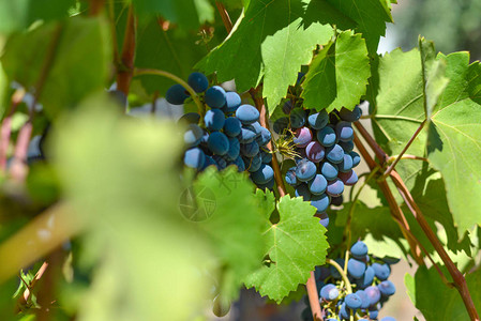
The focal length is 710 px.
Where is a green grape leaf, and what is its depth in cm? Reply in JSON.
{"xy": [231, 225], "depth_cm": 36.5}
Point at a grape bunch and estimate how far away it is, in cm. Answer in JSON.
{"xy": [320, 154], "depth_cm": 61.4}
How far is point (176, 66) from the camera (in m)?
0.67
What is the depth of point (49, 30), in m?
0.35
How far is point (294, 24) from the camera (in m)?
0.58
